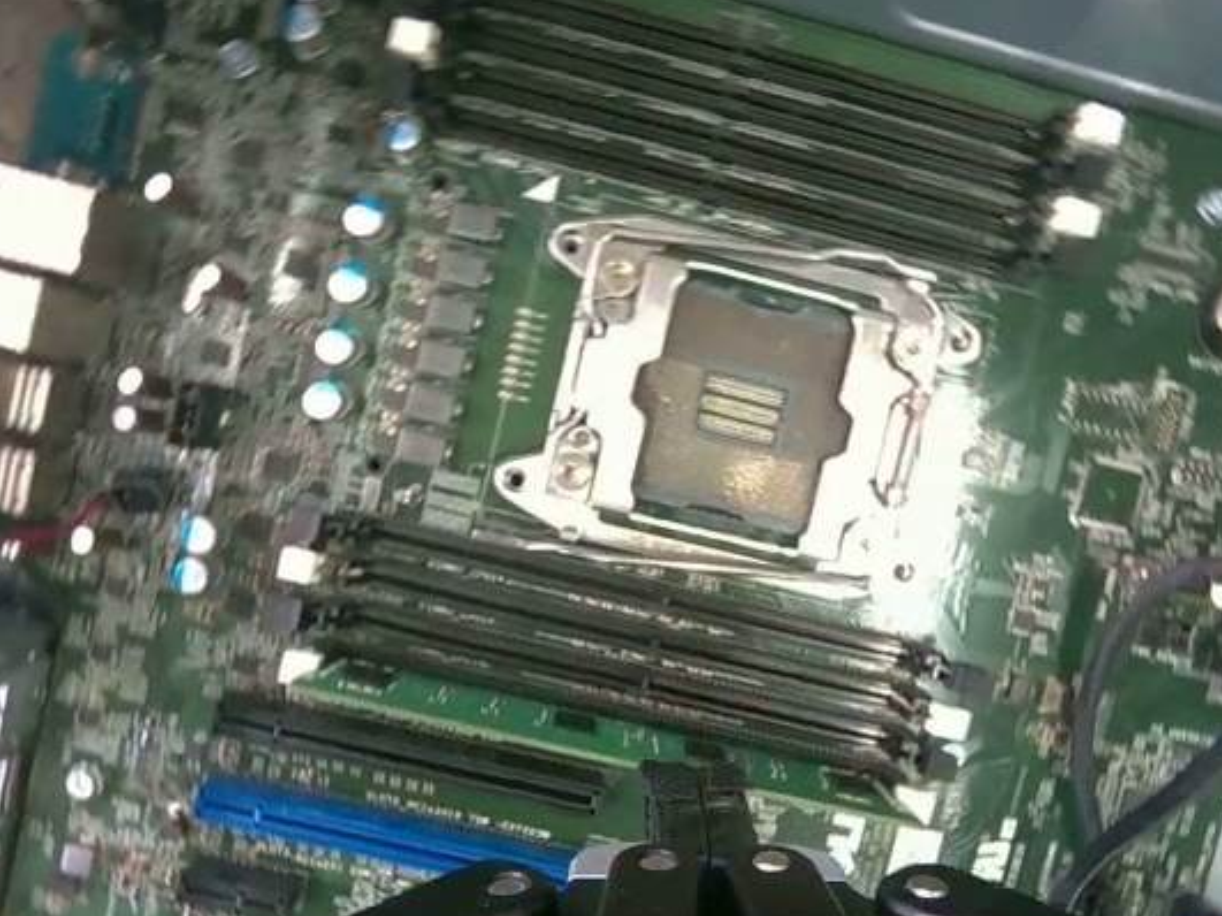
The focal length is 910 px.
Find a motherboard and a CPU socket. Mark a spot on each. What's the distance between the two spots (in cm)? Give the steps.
Motherboard: at (1119, 525), depth ≈ 21.8 cm
CPU socket: at (735, 415), depth ≈ 21.0 cm
Difference across the image ≈ 9.7 cm
Depth difference = 21.8 - 21.0 = 0.8 cm
Distance = √(difference across the image² + depth difference²) = √(9.7² + 0.8²) = 9.7 cm
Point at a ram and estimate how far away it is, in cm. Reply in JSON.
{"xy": [594, 723], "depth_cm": 20.6}
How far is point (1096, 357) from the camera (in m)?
0.21
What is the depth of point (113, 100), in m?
0.20
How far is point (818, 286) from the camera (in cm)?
20.9
